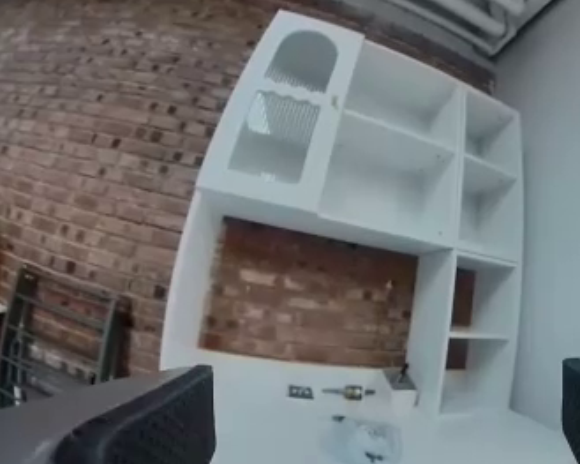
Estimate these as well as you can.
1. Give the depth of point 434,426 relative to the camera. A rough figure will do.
Roughly 532 mm from the viewpoint.
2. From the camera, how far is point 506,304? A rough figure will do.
Estimated at 659 mm.
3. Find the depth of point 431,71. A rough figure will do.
Estimated at 781 mm.
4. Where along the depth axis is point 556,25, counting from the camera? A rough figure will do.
Its depth is about 704 mm.
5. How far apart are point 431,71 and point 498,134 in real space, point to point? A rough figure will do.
Close to 430 mm.
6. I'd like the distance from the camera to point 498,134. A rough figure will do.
It's roughly 865 mm from the lens.
